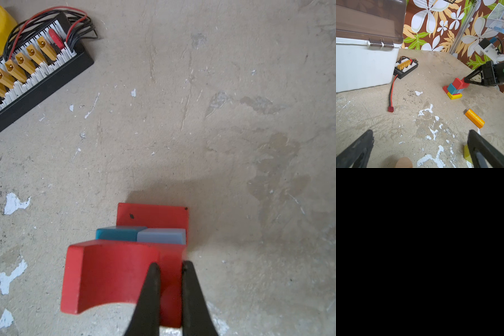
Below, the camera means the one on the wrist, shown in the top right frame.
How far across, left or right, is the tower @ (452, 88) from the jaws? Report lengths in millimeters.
123 millimeters to the right
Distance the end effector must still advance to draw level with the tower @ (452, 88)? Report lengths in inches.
9.7 inches
